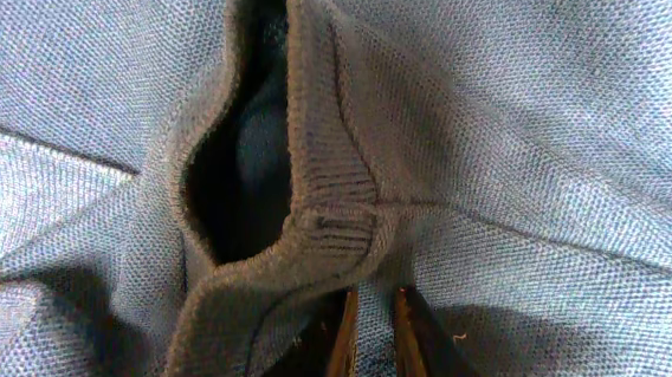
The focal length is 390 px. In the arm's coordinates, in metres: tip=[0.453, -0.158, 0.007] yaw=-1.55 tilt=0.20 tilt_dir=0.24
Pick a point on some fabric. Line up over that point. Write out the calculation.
Fabric: pixel (521, 86)
Where the gripper would land: (375, 297)
Offset right in the picture: about 0.033 m
Offset up in the picture: about 0.051 m
Picture right, in the arm's axes = (cos(yaw), sin(yaw)) = (cos(-1.55), sin(-1.55)) = (0.021, -1.000)
Picture up, in the arm's axes = (-sin(yaw), cos(yaw)) = (1.000, 0.021)
Move = offset right * picture right + offset up * picture up = 0.033 * (0.021, -1.000) + 0.051 * (1.000, 0.021) = (0.052, -0.032) m
Goal = tip + move = (0.453, -0.158) + (0.052, -0.032) = (0.505, -0.190) m
Length of the move = sqrt(0.052^2 + (-0.032)^2) = 0.061 m
Lined up to begin with (within 0.02 m)? 0.061 >= 0.02, so no
